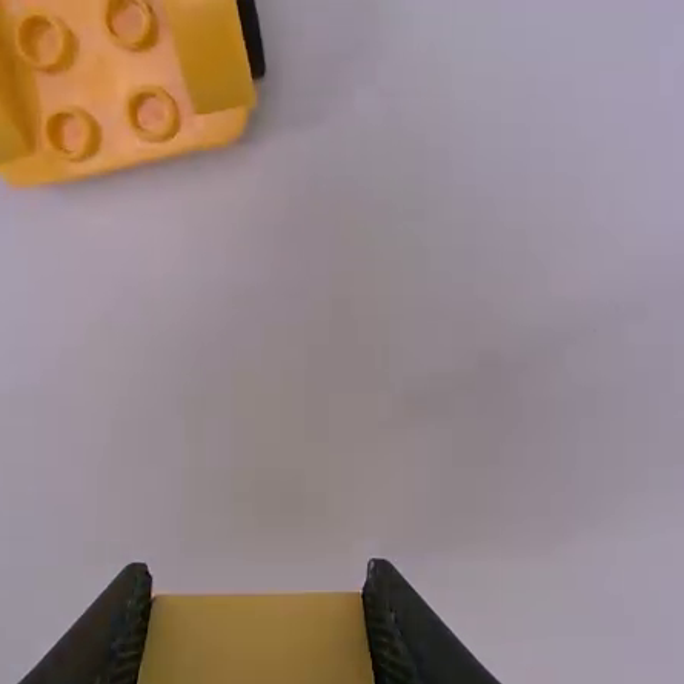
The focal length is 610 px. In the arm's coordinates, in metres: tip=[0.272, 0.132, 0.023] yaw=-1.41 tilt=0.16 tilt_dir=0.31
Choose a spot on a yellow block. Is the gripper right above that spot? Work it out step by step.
Yellow block: at (255, 664)
Going straight down, the gripper lands at: (261, 597)
Offset right in the image ≈ 0.000 m
Offset up in the image ≈ -0.002 m
Image right, in the arm's axes = (cos(yaw), sin(yaw)) = (cos(-1.41), sin(-1.41)) = (0.160, -0.987)
Image up, in the arm's axes = (-sin(yaw), cos(yaw)) = (0.987, 0.160)
Move = offset right × image right + offset up × image up = 0.000 × (0.160, -0.987) + (-0.002) × (0.987, 0.160) = (-0.002, 0.000) m
Target = tip + move = (0.272, 0.132) + (-0.002, 0.000) = (0.270, 0.132) m
Distance to move = √((-0.002)² + 0.000²) = 0.002 m
Lined up (within 0.02 m)? 0.002 < 0.02, so yes
